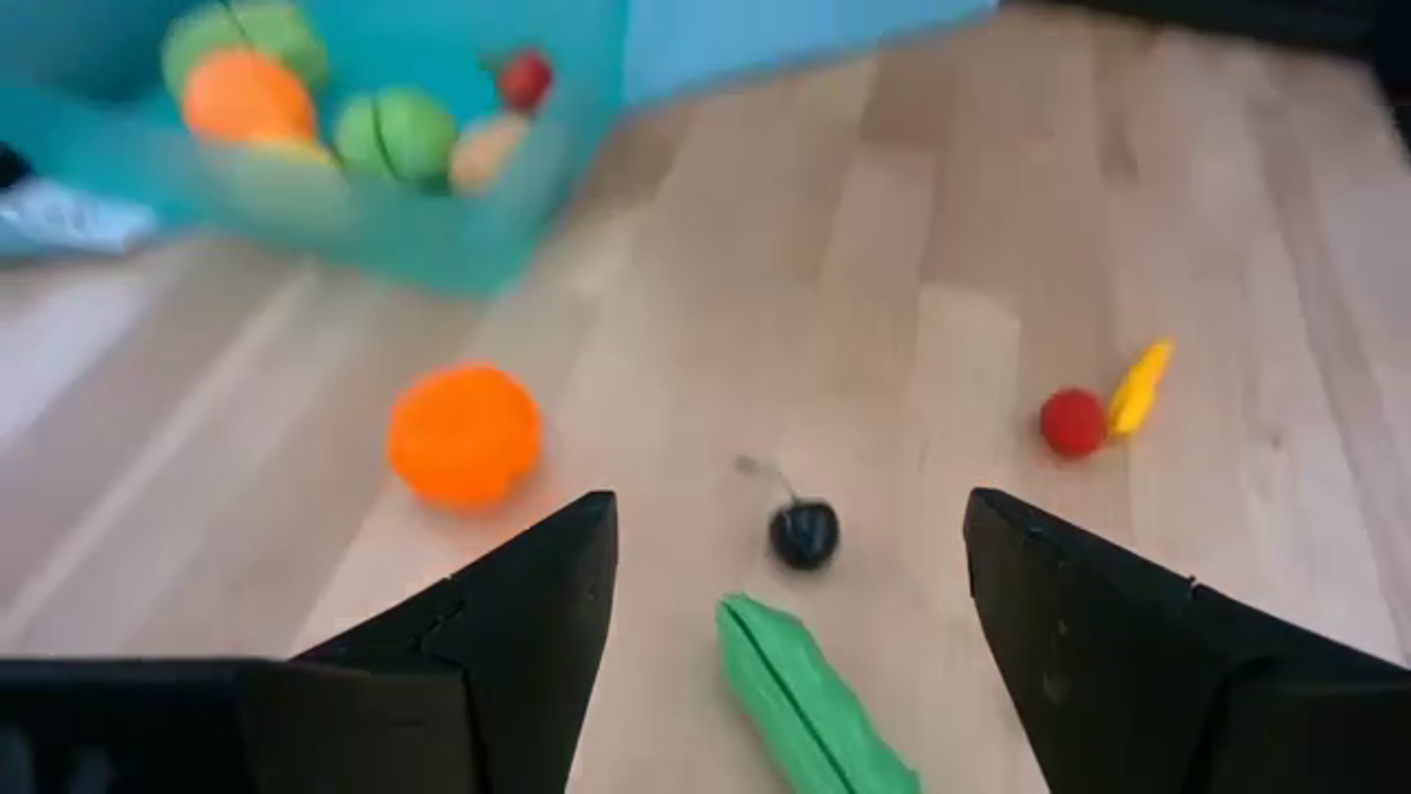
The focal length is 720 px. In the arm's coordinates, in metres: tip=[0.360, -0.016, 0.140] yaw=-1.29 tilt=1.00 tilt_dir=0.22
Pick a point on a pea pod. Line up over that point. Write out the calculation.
Pea pod: pixel (814, 698)
Where the gripper would land: (700, 734)
Gap right in the picture ≈ 0.031 m
Gap up in the picture ≈ 0.006 m
Picture right, in the arm's axes = (cos(yaw), sin(yaw)) = (cos(-1.29), sin(-1.29)) = (0.277, -0.961)
Picture up, in the arm's axes = (-sin(yaw), cos(yaw)) = (0.961, 0.277)
Move = gap right · picture right + gap up · picture up = 0.031 · (0.277, -0.961) + 0.006 · (0.961, 0.277) = (0.014, -0.028) m
New position = tip + move = (0.360, -0.016) + (0.014, -0.028) = (0.374, -0.044) m
Distance to move = √(0.014² + (-0.028)²) = 0.031 m
Lined up before moving (within 0.02 m)? 0.031 ≥ 0.02, so no
